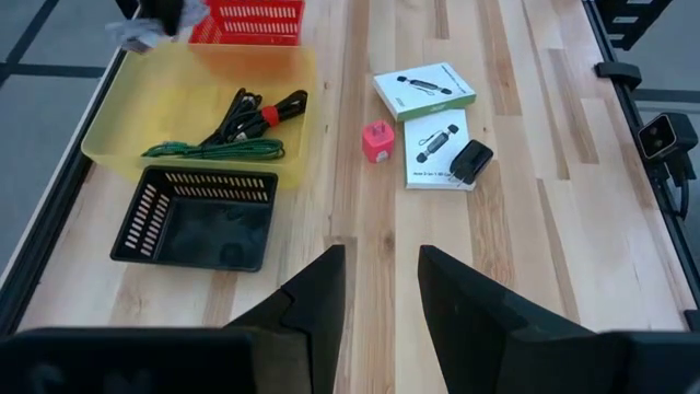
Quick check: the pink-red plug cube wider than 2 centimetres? Yes
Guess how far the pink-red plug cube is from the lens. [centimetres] About 43.4 centimetres.
